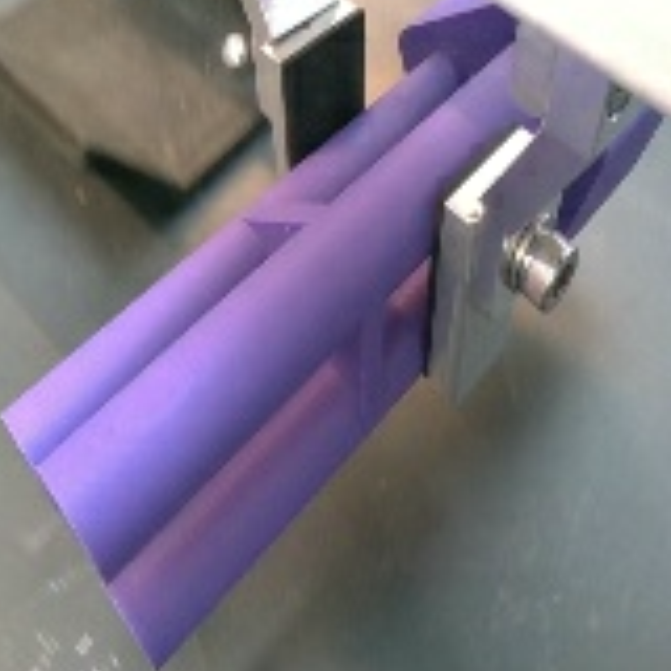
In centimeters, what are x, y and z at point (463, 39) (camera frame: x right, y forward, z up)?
(2.8, 14.8, 4.9)

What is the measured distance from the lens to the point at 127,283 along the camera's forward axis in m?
0.22

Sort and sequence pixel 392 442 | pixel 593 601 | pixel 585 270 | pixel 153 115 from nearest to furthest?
pixel 593 601
pixel 392 442
pixel 585 270
pixel 153 115

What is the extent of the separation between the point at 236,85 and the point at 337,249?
0.523 ft

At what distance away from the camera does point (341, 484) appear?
176 mm

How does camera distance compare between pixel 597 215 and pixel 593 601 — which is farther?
pixel 597 215

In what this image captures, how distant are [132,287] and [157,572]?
123 mm

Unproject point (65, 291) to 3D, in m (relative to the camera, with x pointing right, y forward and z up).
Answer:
(-0.088, 0.216, 0.010)

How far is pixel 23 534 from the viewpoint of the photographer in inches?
6.90

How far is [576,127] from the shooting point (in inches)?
4.05

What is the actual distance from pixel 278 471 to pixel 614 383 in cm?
11.5

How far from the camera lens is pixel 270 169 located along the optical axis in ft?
0.78

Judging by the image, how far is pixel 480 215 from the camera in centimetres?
10.5

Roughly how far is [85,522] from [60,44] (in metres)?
0.22

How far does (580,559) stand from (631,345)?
5.6 cm

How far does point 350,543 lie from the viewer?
16.8 centimetres

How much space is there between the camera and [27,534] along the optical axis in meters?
0.17

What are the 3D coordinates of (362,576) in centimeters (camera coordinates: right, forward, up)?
(0.7, 16.3, -4.6)

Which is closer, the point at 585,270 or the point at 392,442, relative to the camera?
the point at 392,442

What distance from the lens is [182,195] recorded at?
0.766 ft

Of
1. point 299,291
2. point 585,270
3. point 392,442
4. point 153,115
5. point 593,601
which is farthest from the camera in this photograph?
point 153,115

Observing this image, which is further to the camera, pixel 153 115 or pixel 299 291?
pixel 153 115

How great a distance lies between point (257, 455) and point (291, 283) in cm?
2.5
